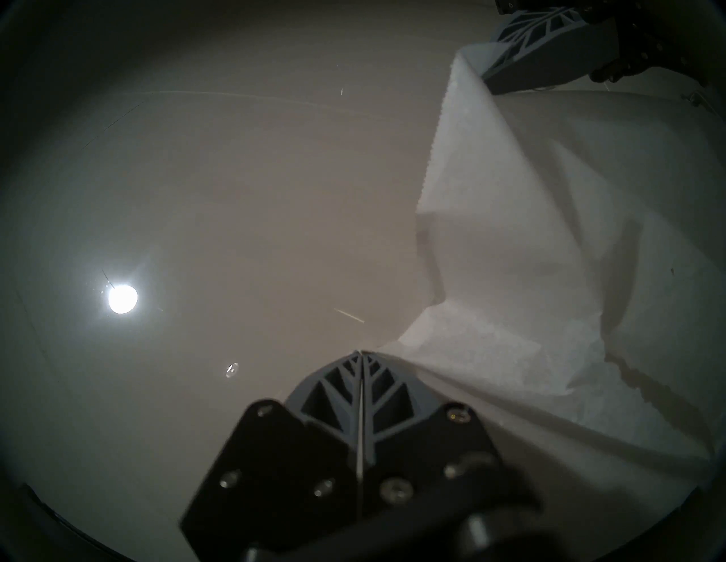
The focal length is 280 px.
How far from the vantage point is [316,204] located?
0.587ft

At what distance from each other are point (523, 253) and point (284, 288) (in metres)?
0.132

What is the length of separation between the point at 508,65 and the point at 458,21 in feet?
1.946

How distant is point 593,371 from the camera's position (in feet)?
0.341

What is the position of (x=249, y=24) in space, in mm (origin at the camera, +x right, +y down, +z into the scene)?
(-275, -633, 549)

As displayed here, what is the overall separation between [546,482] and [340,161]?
0.220 m

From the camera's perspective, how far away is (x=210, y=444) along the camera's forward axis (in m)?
0.106

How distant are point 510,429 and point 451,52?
1.498 ft

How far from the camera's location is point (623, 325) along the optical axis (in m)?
0.114

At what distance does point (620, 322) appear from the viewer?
0.379 feet

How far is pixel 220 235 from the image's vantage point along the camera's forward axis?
0.168 metres

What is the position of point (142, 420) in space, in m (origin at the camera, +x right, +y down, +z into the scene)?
(-0.103, 0.065, 0.110)

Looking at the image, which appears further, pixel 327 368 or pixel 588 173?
pixel 588 173

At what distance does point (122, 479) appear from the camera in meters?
0.094

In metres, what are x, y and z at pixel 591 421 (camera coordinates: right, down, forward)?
(0.093, 0.056, 0.094)

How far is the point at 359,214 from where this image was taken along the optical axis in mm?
172

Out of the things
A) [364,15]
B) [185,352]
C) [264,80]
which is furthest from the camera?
[364,15]

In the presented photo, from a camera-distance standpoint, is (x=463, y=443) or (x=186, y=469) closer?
(x=463, y=443)

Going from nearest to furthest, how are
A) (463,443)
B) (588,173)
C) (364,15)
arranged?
1. (463,443)
2. (588,173)
3. (364,15)

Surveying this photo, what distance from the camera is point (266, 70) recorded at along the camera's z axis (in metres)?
0.328

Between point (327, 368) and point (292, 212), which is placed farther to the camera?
point (292, 212)

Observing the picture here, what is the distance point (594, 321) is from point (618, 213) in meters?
0.106

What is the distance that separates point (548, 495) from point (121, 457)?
0.182 metres
